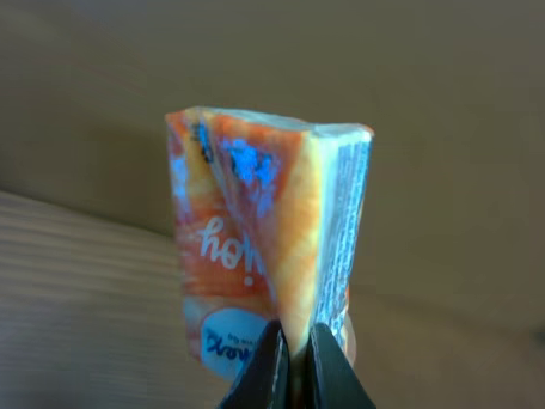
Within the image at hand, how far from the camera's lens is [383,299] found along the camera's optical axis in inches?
14.74

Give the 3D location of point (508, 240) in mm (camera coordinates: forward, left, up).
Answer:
(369, -234, -36)

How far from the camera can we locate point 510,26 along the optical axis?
0.666 ft

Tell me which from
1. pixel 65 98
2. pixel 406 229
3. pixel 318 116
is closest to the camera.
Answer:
pixel 65 98

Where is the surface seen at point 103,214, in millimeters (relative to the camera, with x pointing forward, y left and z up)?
(269, 114, -7)

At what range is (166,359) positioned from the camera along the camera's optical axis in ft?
0.758

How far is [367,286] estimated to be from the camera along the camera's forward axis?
374 mm

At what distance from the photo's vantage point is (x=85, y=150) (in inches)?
9.36

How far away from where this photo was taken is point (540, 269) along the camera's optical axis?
42.4 cm

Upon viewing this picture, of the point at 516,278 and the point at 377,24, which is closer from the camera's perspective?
the point at 377,24

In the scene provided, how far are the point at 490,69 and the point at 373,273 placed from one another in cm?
21.0

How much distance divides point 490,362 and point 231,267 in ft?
1.404

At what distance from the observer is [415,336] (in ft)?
1.202

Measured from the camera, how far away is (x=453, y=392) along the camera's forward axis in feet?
1.146

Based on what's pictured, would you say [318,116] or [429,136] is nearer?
[318,116]

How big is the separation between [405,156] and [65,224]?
230mm

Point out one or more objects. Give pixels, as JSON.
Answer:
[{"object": "orange pack", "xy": [263, 239]}, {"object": "orange packet", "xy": [263, 214]}]

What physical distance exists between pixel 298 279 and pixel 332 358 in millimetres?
16
